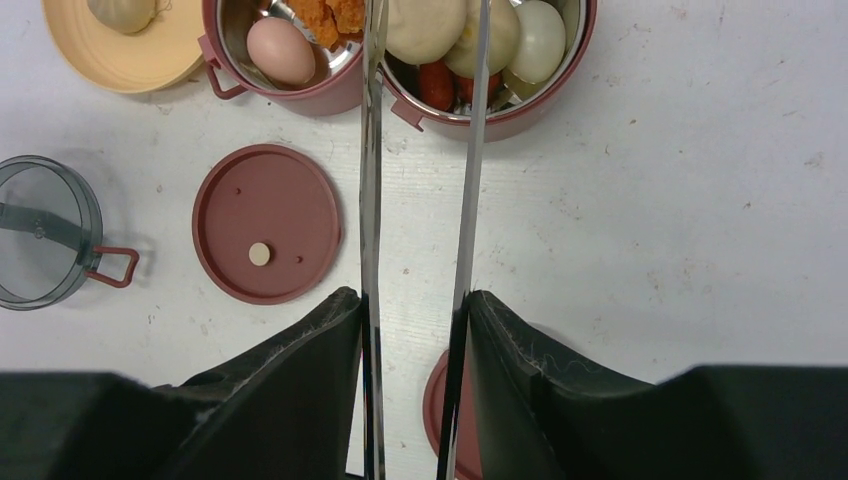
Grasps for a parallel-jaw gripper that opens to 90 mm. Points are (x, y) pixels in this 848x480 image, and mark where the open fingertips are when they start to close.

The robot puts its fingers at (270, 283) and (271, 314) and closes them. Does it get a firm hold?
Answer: Yes

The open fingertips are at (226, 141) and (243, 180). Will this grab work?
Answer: Yes

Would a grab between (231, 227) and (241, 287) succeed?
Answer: No

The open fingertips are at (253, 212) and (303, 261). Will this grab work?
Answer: No

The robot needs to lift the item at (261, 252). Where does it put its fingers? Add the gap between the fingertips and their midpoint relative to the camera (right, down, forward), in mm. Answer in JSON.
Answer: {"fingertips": [[261, 232], [267, 275]], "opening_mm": 41, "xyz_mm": [-145, 13, 402]}

